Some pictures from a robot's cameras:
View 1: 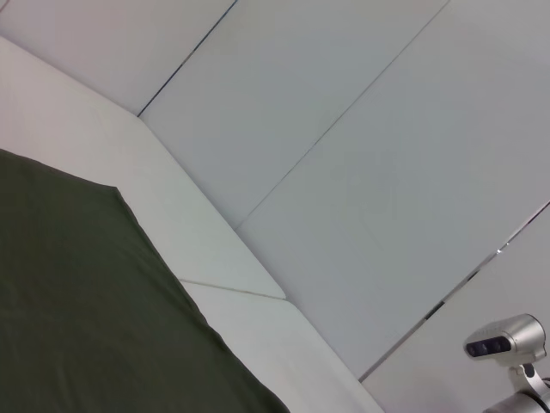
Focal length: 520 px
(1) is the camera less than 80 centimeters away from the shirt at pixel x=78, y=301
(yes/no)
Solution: yes
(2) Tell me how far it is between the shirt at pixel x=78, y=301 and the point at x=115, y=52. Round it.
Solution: 75 centimeters
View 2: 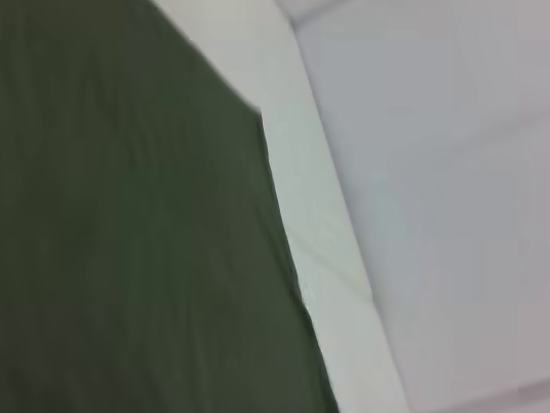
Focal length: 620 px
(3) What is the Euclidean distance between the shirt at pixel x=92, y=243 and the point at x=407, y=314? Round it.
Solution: 74 centimeters
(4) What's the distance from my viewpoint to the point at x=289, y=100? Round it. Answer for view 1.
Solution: 108 centimeters
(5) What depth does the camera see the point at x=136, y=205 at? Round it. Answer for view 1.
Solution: 76 centimeters
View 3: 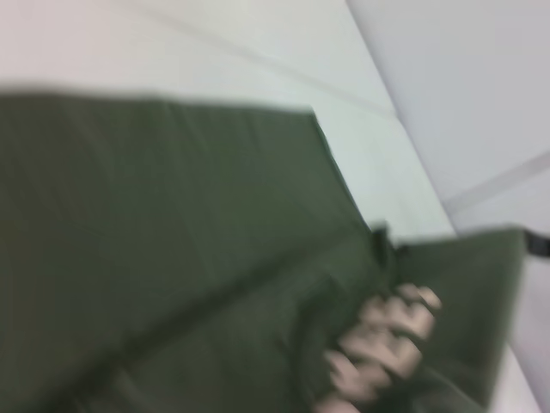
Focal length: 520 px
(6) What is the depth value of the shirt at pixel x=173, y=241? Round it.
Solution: 38 centimeters
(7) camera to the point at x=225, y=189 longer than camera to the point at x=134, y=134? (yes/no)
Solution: yes
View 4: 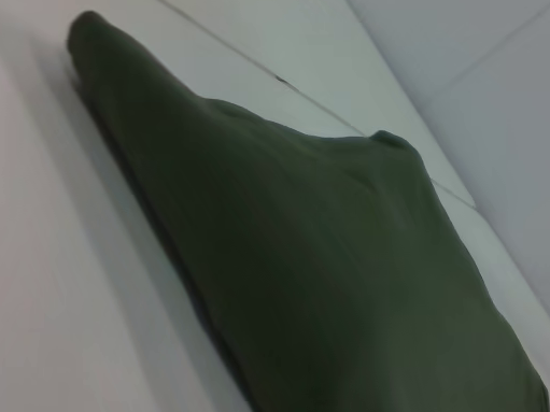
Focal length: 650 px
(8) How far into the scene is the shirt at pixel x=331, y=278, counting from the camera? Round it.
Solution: 23 centimeters
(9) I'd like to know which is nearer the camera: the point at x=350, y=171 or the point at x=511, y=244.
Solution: the point at x=350, y=171
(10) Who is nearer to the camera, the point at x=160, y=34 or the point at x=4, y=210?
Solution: the point at x=4, y=210
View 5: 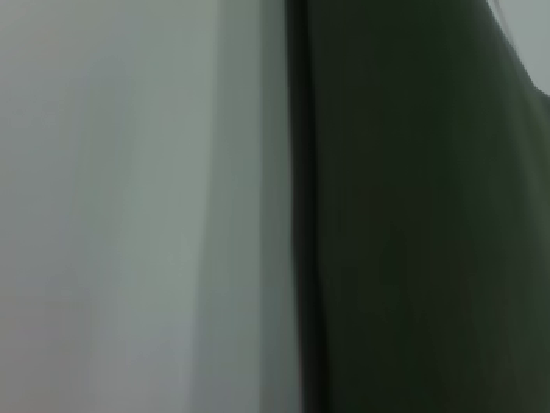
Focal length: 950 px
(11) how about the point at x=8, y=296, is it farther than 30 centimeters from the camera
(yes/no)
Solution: no
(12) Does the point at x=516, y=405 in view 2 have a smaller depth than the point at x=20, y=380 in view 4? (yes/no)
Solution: no
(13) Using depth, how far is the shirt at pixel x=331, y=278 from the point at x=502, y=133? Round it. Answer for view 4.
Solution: 74 centimeters
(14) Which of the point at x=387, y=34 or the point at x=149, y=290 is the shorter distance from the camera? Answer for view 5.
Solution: the point at x=149, y=290
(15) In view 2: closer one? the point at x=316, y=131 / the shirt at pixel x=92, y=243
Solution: the shirt at pixel x=92, y=243
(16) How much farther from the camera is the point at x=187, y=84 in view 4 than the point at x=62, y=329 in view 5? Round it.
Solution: 23 centimeters
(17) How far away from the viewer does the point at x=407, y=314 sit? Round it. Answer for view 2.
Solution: 101 centimeters
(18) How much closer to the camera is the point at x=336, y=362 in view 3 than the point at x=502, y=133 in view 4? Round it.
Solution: 45 centimeters
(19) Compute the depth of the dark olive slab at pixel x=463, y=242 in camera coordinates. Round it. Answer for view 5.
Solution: 19 centimeters
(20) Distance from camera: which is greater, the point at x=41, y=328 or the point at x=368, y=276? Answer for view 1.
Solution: the point at x=368, y=276
